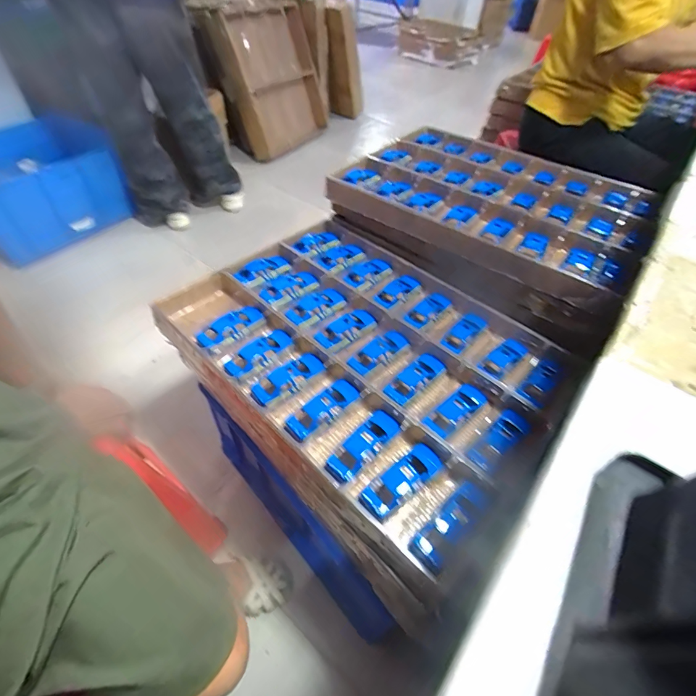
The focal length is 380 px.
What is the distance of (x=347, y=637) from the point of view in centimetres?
73.8

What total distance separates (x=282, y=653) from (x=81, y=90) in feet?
6.113

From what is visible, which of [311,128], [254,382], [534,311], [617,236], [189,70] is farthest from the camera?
[311,128]

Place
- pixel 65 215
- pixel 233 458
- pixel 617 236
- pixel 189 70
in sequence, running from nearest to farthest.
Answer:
1. pixel 617 236
2. pixel 233 458
3. pixel 189 70
4. pixel 65 215

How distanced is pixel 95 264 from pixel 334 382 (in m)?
1.776

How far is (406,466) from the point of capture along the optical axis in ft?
1.727

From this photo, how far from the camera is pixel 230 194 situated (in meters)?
1.675

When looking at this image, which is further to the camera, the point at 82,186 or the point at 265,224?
the point at 265,224

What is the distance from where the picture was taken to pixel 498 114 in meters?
1.439

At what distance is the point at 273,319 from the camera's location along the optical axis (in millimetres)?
694

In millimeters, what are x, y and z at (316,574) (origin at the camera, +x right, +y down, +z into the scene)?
(-67, 480, 801)

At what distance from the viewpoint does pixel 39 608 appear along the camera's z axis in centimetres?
29.9

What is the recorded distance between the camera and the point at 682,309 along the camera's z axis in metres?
0.301

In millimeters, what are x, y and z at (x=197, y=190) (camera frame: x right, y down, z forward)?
(-641, -670, 1603)

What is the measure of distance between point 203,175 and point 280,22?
1.293m

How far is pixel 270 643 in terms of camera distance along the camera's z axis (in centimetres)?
72.7

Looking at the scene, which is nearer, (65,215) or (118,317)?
(65,215)

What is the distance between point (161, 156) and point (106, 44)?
0.354 m

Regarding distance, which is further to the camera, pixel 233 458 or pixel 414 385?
pixel 233 458

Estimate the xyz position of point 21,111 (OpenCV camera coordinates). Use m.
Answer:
(-1.348, -0.976, 1.557)

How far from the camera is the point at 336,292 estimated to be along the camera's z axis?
2.519 feet

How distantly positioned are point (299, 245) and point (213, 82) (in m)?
1.668

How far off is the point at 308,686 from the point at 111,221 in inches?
66.33
